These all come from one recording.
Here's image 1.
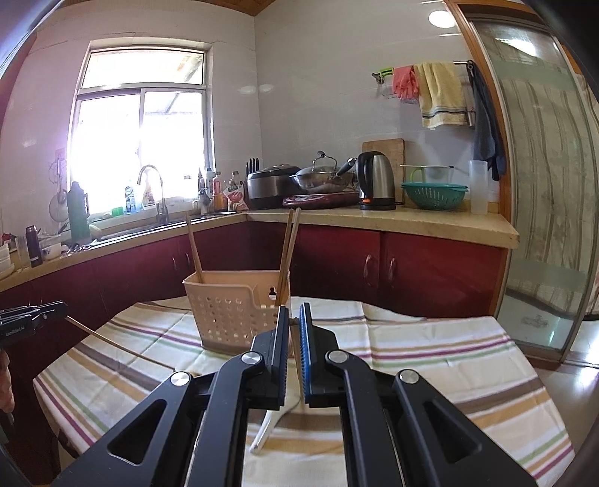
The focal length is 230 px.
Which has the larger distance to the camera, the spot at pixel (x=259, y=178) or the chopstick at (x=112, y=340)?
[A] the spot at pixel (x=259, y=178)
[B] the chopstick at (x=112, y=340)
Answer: A
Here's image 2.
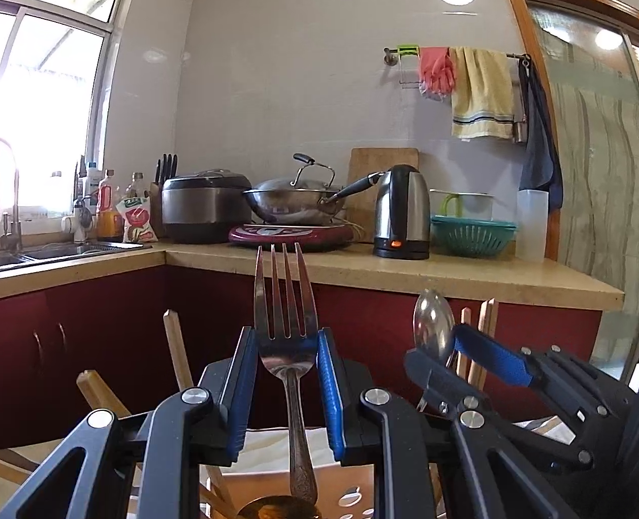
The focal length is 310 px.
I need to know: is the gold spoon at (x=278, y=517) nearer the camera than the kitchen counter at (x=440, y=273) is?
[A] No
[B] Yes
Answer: B
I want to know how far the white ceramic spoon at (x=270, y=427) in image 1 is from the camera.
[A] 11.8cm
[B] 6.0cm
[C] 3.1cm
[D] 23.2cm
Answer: D
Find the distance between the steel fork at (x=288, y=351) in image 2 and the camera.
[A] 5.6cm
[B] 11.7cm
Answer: B
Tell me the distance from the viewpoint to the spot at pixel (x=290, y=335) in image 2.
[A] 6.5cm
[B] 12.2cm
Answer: B
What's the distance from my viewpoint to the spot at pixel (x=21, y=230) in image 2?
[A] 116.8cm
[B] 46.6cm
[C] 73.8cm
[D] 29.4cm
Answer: C
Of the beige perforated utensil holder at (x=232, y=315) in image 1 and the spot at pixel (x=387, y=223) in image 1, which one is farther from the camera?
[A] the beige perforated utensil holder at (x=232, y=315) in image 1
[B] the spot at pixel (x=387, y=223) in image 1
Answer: B
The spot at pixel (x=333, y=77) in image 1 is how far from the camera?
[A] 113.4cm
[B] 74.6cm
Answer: A
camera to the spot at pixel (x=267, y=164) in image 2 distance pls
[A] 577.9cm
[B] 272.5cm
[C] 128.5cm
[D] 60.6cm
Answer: C
